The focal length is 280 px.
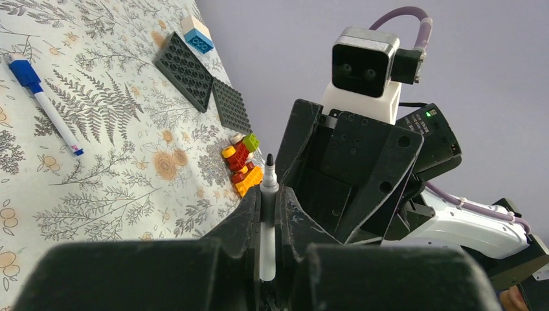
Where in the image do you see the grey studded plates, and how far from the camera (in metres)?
(184, 68), 0.543 metres

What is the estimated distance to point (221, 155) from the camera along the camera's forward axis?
567 mm

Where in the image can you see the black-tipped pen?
(267, 227)

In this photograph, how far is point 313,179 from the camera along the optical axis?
8.51 inches

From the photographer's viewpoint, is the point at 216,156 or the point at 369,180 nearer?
the point at 369,180

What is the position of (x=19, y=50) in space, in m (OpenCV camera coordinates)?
(-0.264, -0.111, 0.285)

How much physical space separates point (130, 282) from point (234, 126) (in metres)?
0.631

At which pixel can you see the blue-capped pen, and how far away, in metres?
(48, 107), 0.279 metres

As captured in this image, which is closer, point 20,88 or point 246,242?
point 246,242

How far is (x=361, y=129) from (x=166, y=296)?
19.1cm

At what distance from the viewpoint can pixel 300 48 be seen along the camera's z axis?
736mm

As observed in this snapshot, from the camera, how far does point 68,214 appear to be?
266 mm

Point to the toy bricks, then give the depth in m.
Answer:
(243, 162), 0.575 m

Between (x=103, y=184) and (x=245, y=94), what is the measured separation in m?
0.542

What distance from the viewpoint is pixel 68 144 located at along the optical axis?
0.287m

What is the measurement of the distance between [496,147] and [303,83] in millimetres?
489

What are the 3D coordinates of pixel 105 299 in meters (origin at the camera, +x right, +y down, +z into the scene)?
(-0.018, 0.015, 0.030)

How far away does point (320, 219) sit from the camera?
0.213 m

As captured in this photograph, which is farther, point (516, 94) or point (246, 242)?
point (516, 94)

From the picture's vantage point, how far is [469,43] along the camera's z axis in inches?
24.67

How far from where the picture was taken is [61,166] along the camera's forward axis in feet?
0.908

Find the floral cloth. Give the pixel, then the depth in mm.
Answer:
[97,181], 306 mm
